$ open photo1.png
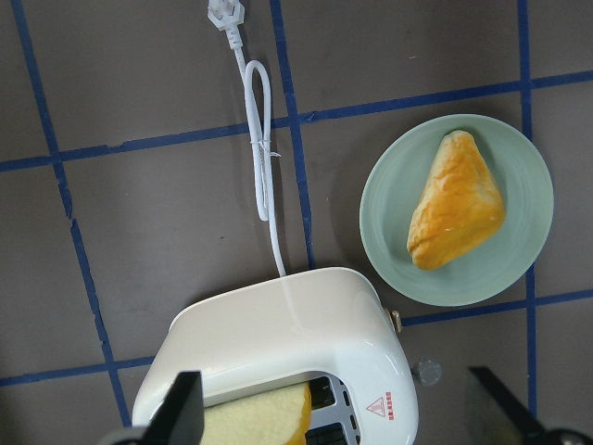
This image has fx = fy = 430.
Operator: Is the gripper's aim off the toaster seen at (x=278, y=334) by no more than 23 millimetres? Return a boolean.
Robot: False
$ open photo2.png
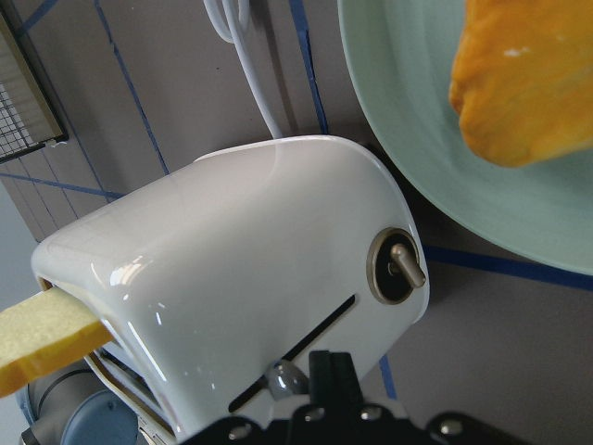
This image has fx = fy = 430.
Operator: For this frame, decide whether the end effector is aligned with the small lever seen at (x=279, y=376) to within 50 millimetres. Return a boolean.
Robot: True
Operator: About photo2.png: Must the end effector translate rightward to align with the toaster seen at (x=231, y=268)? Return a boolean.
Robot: False
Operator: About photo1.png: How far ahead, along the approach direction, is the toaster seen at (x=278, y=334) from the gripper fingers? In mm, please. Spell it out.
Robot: One hundred eighty-five millimetres.
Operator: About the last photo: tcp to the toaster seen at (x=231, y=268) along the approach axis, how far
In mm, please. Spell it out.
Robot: Fifteen millimetres.
